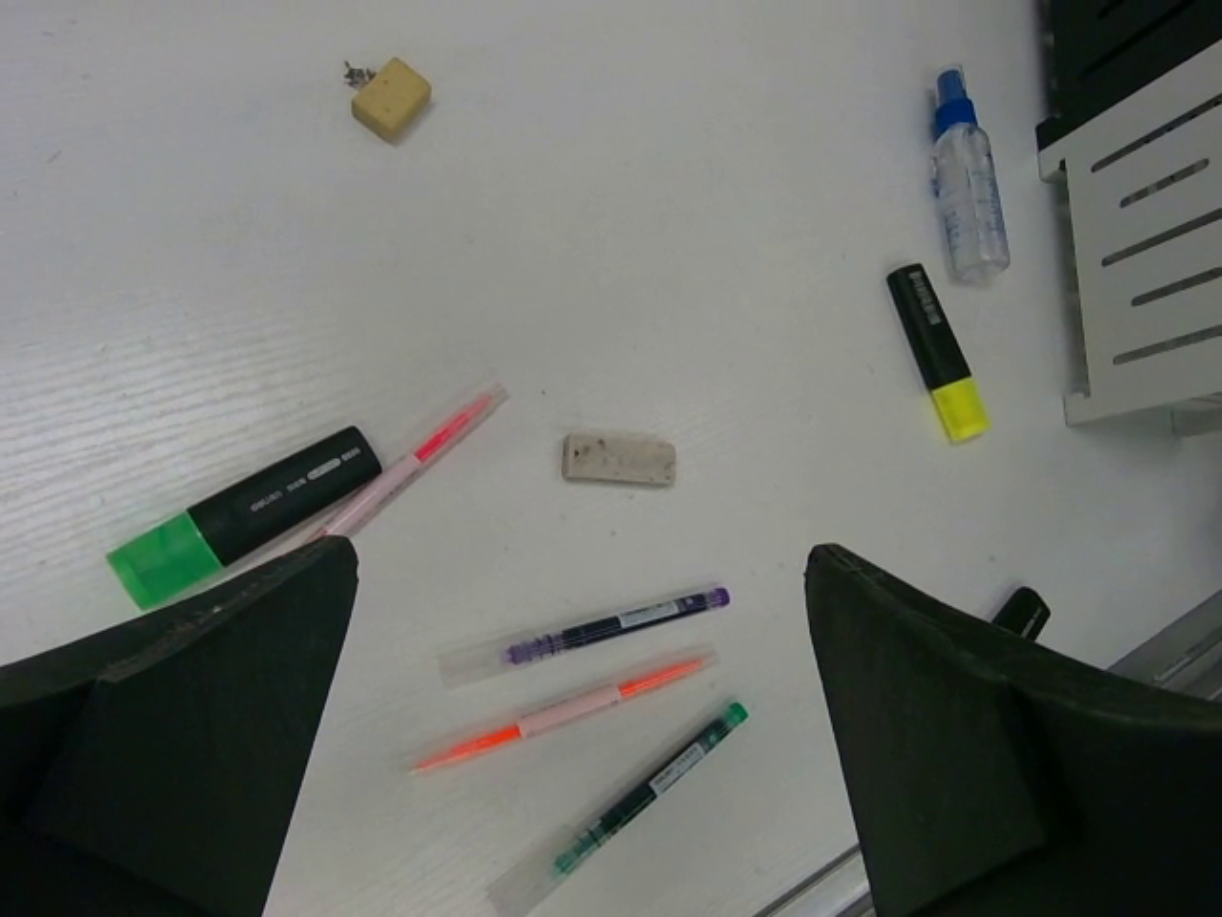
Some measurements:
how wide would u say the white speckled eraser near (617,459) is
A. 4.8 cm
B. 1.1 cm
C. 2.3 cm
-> C. 2.3 cm
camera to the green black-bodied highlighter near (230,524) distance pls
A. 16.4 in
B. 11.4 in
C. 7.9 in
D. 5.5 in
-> B. 11.4 in
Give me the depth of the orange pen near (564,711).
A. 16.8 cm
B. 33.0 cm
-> B. 33.0 cm
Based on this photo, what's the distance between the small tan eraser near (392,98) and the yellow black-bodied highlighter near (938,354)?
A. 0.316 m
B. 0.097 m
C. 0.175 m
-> A. 0.316 m
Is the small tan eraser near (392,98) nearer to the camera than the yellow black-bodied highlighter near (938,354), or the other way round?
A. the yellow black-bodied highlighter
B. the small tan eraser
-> B. the small tan eraser
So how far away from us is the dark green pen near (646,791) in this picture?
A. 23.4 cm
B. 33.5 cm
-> B. 33.5 cm
